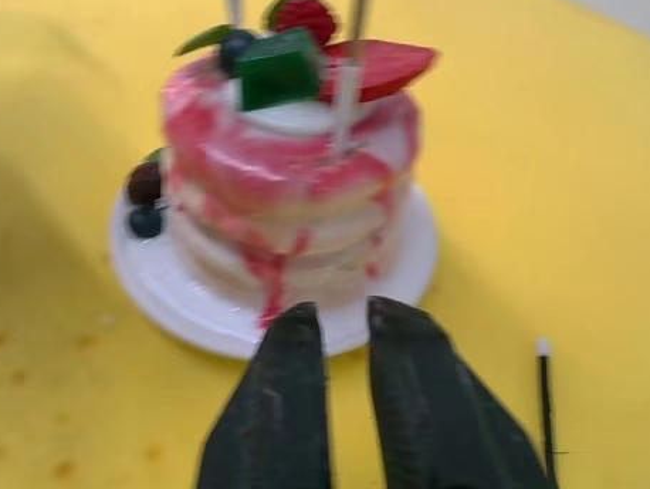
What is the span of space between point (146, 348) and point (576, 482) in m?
0.143

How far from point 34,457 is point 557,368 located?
172 millimetres

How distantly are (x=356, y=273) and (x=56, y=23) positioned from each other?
23.2cm

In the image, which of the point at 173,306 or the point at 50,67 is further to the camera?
the point at 50,67

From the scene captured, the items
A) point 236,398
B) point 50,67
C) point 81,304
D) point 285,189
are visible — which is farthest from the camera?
point 50,67

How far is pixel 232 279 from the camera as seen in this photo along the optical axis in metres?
0.183

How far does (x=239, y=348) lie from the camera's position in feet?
0.587

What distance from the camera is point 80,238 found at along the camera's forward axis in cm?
21.1

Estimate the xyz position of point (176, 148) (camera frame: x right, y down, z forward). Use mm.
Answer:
(-44, -28, 164)

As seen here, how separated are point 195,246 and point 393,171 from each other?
2.69 inches

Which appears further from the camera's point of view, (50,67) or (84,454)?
(50,67)

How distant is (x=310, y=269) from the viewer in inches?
7.14

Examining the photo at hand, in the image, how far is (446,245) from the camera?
8.99 inches

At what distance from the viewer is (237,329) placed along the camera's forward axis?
0.182 metres

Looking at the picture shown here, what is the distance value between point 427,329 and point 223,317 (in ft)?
0.365

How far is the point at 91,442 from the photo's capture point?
162mm

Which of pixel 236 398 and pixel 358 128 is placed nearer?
pixel 236 398

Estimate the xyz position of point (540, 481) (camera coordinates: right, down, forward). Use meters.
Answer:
(0.025, 0.027, 0.064)

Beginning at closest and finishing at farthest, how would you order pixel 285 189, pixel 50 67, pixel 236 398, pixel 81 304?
pixel 236 398
pixel 285 189
pixel 81 304
pixel 50 67

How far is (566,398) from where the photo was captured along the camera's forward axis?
189 mm

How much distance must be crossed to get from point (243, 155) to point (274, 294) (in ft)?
0.167

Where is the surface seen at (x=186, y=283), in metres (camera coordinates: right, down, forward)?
(-0.048, 0.014, 0.190)

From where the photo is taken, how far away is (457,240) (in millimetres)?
230
